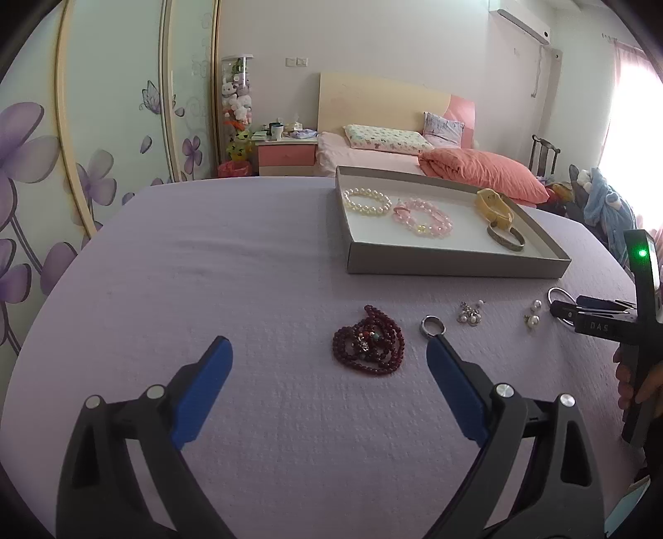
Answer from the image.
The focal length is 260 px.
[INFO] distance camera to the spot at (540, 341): 18.0 cm
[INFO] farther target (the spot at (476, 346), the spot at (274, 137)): the spot at (274, 137)
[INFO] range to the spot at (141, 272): 21.3 cm
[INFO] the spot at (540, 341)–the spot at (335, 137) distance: 197.0 cm
